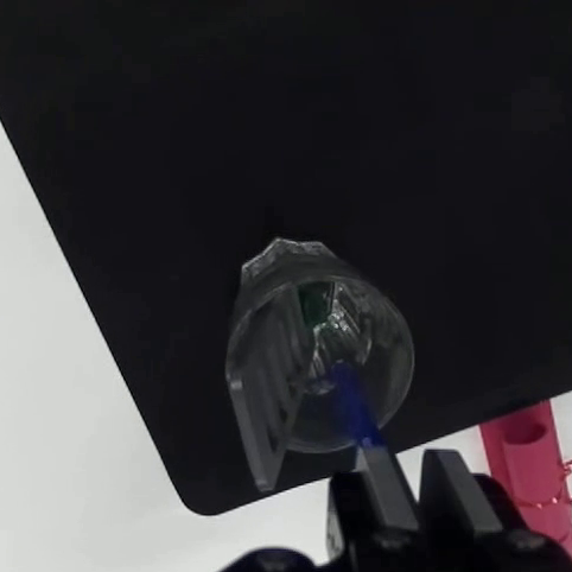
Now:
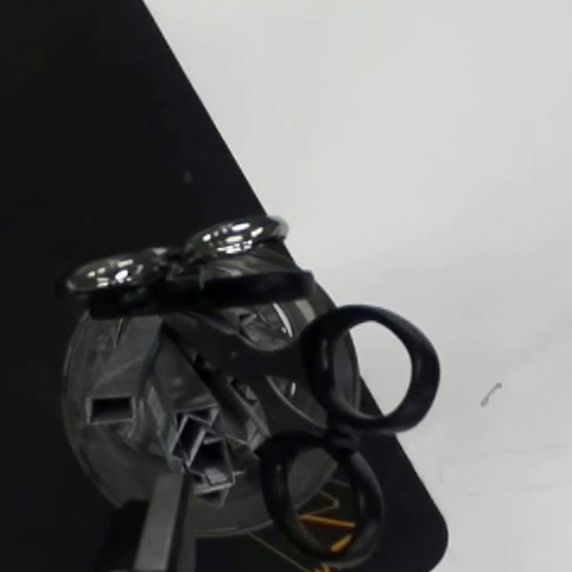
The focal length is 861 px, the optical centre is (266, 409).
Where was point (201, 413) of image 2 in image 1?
out of view
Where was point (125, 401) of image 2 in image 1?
out of view
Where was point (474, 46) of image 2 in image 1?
out of view
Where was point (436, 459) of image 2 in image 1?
out of view
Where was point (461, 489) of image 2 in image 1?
out of view
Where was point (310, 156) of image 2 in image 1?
out of view
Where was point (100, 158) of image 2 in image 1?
out of view
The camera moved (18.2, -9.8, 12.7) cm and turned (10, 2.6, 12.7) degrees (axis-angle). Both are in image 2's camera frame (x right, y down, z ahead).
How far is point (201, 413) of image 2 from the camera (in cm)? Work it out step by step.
Same point in image 1: out of view, so can't triangulate
Depth by eye ≈ 23.8 cm
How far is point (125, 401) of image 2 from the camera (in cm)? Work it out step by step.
Same point in image 1: out of view, so can't triangulate
Depth by eye ≈ 23.2 cm
